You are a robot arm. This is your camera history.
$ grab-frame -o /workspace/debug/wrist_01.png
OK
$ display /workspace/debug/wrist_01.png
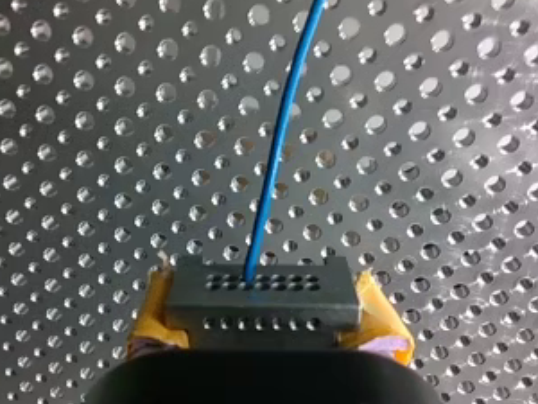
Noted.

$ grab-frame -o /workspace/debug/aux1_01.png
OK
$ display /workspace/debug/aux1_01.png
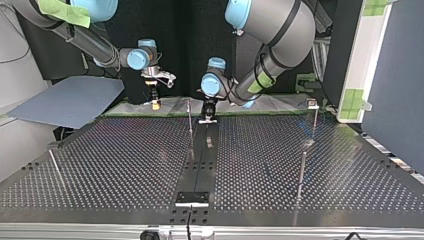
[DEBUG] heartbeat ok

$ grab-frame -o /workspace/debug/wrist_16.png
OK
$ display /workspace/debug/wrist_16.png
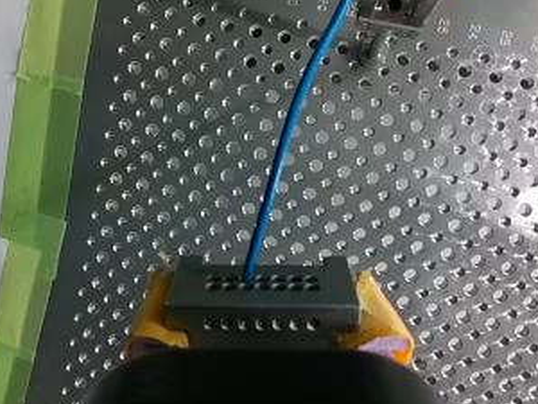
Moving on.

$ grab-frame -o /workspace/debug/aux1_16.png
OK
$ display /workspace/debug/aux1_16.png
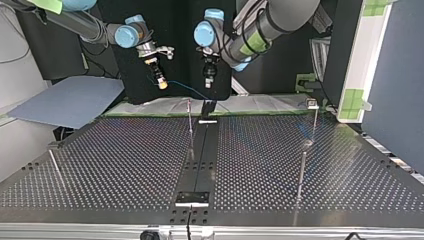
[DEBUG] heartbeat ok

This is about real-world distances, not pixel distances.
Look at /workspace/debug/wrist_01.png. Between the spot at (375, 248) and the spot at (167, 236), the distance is 11.0 cm.
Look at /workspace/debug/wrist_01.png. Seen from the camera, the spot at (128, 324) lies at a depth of 31.2 cm.
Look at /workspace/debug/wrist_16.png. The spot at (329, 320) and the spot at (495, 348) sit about 30.5 cm from each other.
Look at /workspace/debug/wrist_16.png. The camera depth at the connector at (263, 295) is 12.0 cm.
